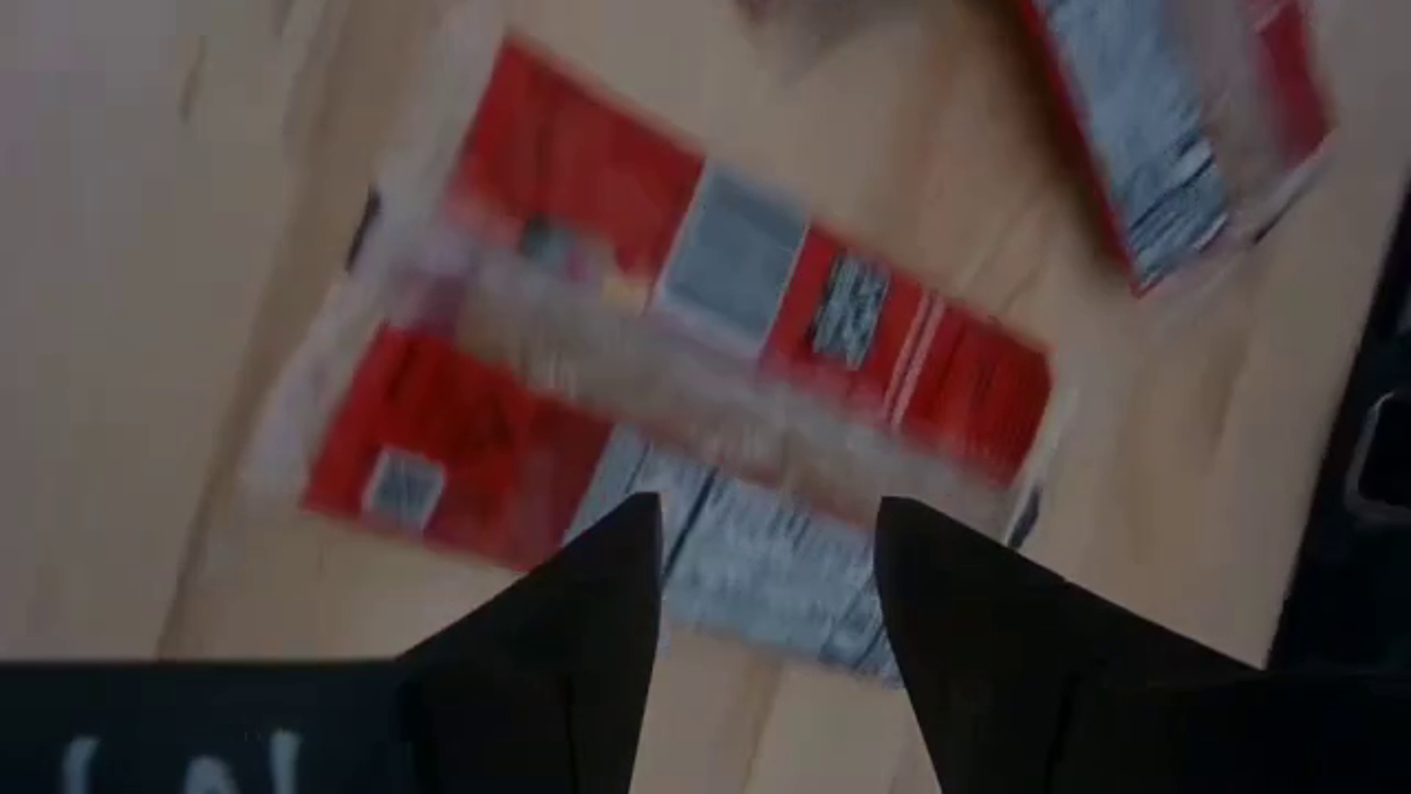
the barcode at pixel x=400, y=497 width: 1.3cm.
